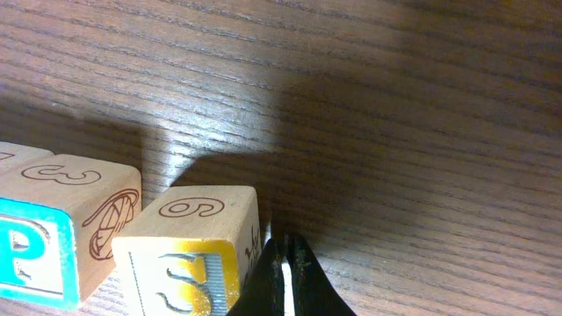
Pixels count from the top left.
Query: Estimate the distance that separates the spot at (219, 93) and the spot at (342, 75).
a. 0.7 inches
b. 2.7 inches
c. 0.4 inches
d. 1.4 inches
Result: d. 1.4 inches
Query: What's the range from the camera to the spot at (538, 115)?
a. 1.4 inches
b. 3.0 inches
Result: b. 3.0 inches
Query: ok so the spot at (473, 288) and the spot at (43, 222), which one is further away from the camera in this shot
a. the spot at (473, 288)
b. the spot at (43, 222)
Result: a. the spot at (473, 288)
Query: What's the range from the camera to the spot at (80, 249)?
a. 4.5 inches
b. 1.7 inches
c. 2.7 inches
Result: c. 2.7 inches
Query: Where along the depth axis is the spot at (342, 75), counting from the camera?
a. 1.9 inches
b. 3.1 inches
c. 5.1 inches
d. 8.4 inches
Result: b. 3.1 inches
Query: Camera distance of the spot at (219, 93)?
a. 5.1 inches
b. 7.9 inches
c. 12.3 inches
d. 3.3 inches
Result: d. 3.3 inches
